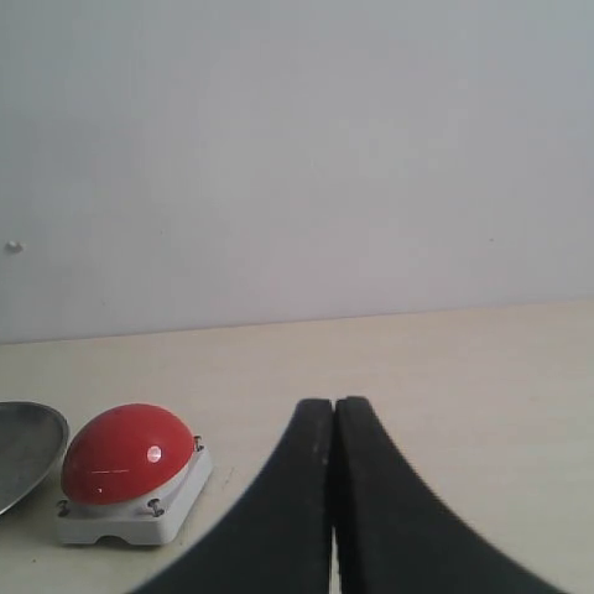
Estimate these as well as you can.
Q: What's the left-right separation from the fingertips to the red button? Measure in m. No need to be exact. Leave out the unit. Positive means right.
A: -0.13
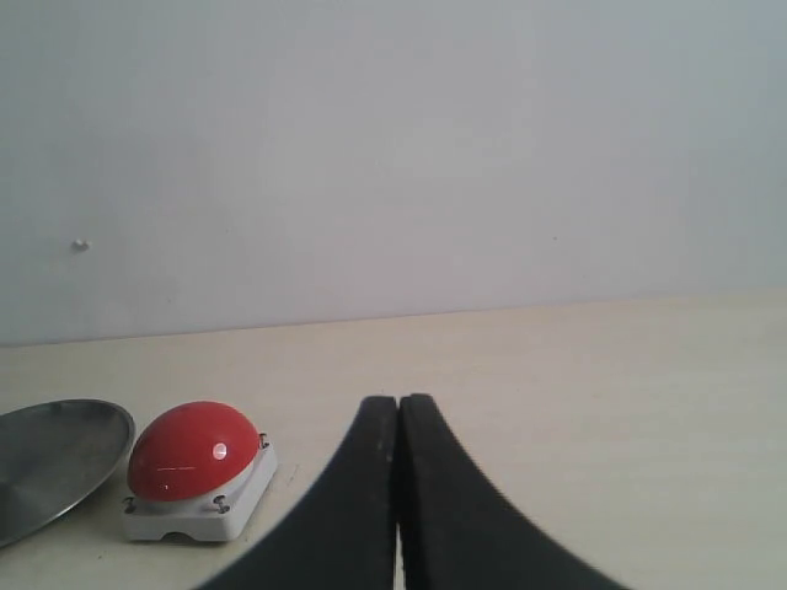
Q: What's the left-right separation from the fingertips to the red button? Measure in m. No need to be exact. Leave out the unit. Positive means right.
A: -0.13
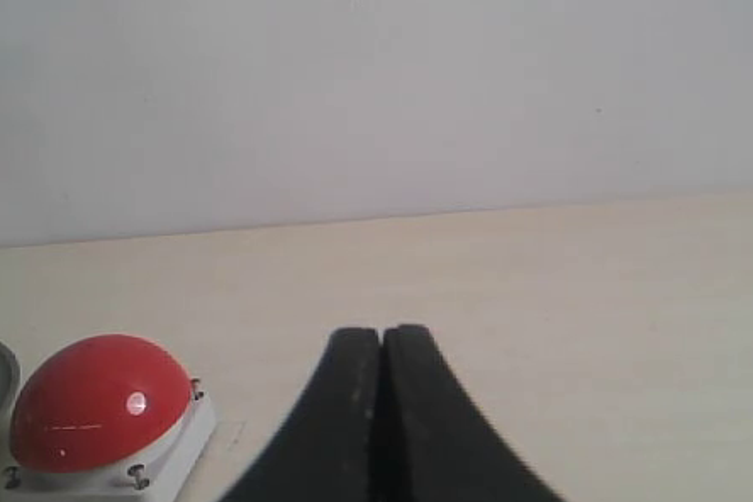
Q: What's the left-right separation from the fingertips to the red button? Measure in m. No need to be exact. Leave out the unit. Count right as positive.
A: -0.13
